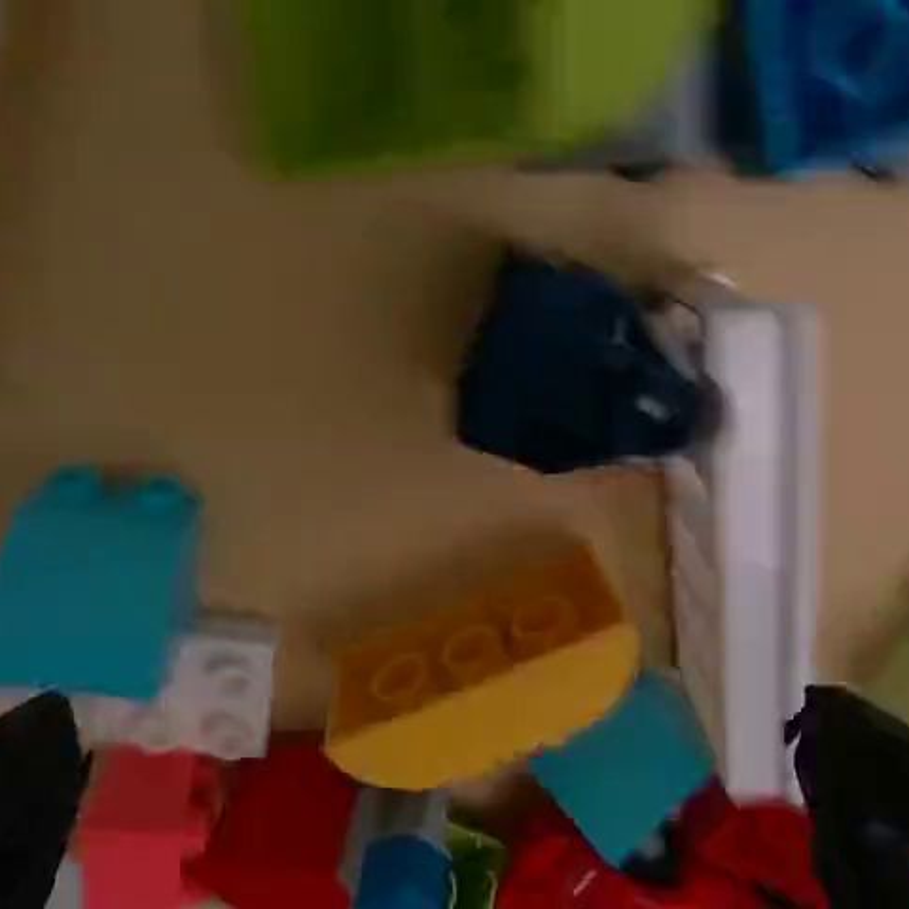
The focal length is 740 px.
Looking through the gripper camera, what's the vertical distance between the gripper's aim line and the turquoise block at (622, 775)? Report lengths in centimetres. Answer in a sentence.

From the hand camera's perspective, the turquoise block at (622, 775) is offset from the gripper centerline by 6.0 cm down.

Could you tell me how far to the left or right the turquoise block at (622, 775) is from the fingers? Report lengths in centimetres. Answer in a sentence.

The left-right offset of the turquoise block at (622, 775) with respect to the end effector is 4.0 cm to the right.

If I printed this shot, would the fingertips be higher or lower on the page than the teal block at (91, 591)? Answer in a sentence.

In the shot, the fingertips appear lower than the teal block at (91, 591).

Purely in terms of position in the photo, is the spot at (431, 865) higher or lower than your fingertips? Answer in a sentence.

The spot at (431, 865) is lower in the photo.

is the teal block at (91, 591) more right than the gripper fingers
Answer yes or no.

No.

